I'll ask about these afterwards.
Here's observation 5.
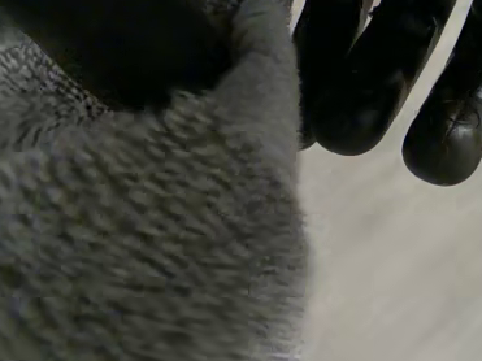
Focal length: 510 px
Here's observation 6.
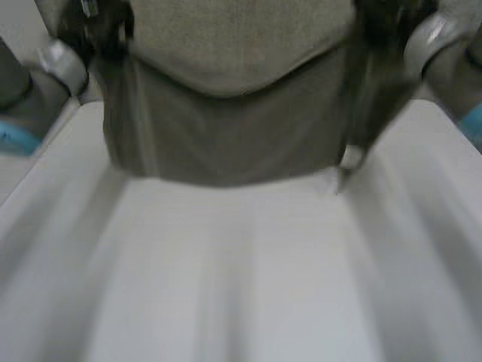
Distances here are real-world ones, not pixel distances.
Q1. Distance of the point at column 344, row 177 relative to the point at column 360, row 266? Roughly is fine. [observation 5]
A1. roughly 4 inches

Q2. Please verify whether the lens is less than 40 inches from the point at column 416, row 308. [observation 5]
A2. yes

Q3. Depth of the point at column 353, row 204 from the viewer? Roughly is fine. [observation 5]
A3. roughly 20 inches

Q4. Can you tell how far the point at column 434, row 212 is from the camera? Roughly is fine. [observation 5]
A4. roughly 19 inches

